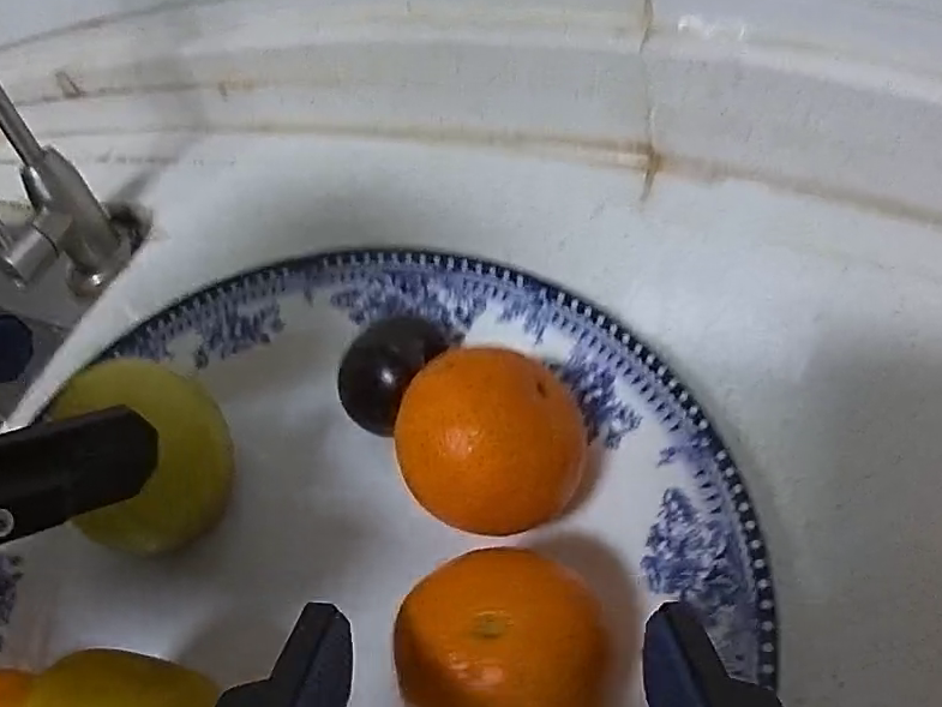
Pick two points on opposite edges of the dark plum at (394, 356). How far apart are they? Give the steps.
True span: about 3.0 cm
Edge pixels: (350, 418), (424, 316)
Span in the image = sqrt((424 - 350)^2 + (418 - 316)^2) = 126 px
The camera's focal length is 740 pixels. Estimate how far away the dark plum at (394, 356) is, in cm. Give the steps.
Depth = focal length * true span / span in the image = 740 * 3.0 / 126 = 17.6 cm
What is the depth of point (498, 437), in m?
0.140
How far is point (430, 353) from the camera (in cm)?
17.1
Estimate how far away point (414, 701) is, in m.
0.124
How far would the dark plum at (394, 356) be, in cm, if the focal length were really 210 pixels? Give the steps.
Depth = focal length * true span / span in the image = 210 * 3.0 / 126 = 5.0 cm
